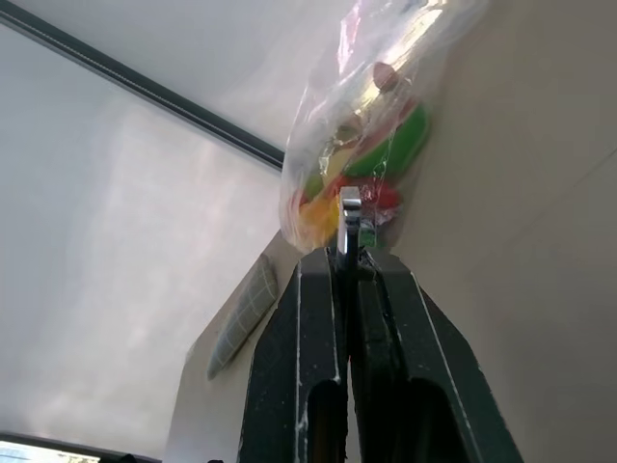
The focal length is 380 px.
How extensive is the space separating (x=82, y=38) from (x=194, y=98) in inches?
8.46

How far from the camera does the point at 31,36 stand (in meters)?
0.663

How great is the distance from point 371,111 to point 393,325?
42.4 centimetres

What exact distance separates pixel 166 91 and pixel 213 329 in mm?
501

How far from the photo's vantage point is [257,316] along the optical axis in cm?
61.0

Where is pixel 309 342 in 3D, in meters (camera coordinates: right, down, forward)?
(0.001, 0.018, 0.061)

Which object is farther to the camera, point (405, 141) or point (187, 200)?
point (187, 200)

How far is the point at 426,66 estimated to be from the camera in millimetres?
406

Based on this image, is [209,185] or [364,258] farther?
[209,185]

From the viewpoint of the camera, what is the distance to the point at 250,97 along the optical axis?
75.9cm

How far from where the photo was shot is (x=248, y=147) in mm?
818

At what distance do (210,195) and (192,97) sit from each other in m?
0.233

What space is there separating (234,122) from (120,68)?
0.771ft

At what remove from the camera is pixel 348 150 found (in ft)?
1.447

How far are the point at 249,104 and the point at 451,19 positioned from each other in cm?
46.2

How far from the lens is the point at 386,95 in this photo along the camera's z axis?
0.445 m

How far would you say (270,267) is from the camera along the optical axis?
653mm

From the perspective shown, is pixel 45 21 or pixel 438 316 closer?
pixel 438 316

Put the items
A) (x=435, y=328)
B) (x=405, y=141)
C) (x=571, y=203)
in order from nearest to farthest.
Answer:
(x=435, y=328) < (x=571, y=203) < (x=405, y=141)

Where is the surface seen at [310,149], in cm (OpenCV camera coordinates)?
(0.8, -10.5, 49.4)

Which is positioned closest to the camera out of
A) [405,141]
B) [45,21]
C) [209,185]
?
[405,141]

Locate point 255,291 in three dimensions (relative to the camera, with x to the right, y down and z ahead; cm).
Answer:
(-7.9, 10.1, 62.1)

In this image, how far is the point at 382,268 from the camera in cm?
7.8
